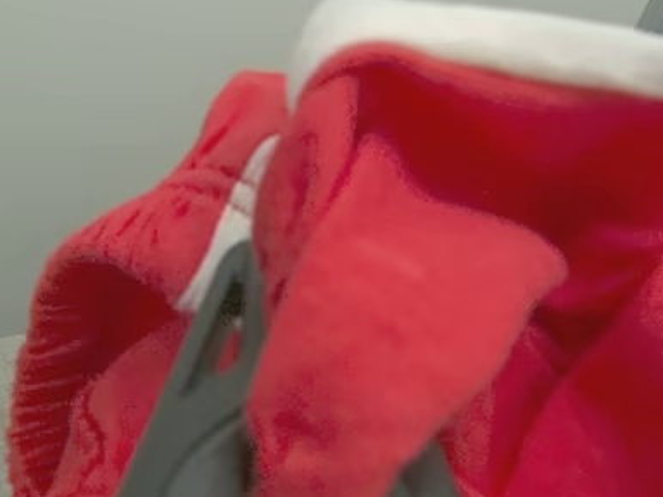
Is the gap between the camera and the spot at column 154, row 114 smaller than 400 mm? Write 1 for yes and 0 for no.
0

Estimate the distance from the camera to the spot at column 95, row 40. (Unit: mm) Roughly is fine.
I'd say 658 mm.

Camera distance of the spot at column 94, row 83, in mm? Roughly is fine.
681 mm from the camera.

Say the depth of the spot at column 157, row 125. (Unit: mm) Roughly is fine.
747 mm, roughly.

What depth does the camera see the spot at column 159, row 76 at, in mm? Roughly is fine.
Close to 718 mm.

